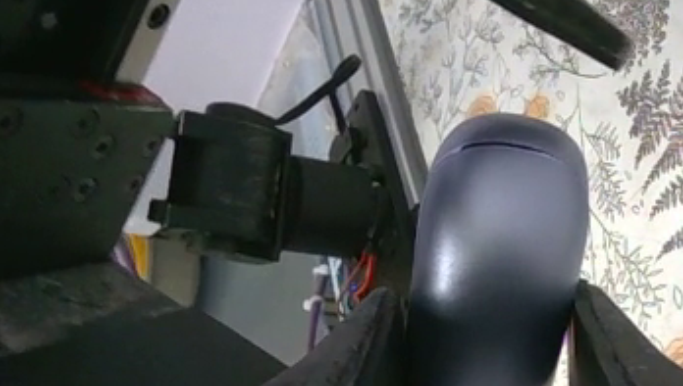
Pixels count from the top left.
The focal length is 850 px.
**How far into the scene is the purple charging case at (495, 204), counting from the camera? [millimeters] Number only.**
126

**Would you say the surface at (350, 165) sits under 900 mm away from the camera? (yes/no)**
yes

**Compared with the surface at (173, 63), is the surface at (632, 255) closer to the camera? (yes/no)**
yes

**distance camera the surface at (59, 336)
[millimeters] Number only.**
163

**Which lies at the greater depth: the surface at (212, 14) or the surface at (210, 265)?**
surface at (210, 265)

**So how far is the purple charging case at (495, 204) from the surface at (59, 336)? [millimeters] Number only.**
85

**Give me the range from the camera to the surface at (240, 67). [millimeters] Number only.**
871

